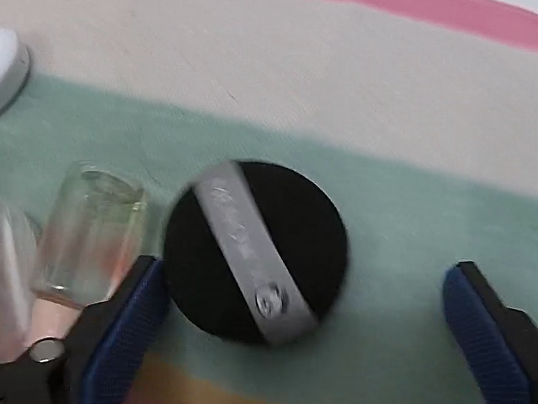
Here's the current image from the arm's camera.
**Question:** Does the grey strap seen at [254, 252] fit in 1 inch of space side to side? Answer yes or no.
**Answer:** yes

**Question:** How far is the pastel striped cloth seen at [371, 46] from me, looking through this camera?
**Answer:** ~17.8 centimeters

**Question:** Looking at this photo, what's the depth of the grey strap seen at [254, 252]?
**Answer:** ~10.9 centimeters

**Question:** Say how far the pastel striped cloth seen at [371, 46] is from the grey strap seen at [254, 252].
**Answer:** ~10.7 centimeters

